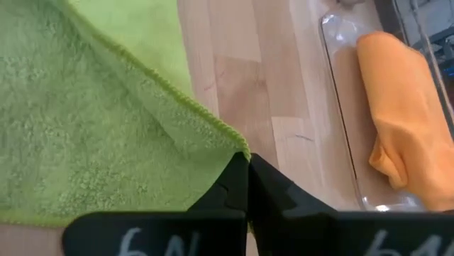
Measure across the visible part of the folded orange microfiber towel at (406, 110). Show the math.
Actual span ≈ 16.1 cm
Edge pixels: (398, 39), (416, 196)
Span in pixels = √((416 − 398)² + (196 − 39)²) = 158 px
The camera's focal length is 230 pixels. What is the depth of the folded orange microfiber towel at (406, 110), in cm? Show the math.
Depth = focal length × actual span / span in pixels = 230 × 16.1 / 158 = 23.4 cm
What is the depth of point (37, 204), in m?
0.10
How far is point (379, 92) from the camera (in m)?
0.23
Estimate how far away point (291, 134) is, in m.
0.19
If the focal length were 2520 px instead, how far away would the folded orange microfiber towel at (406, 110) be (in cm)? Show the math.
Depth = focal length × actual span / span in pixels = 2520 × 16.1 / 158 = 256.8 cm
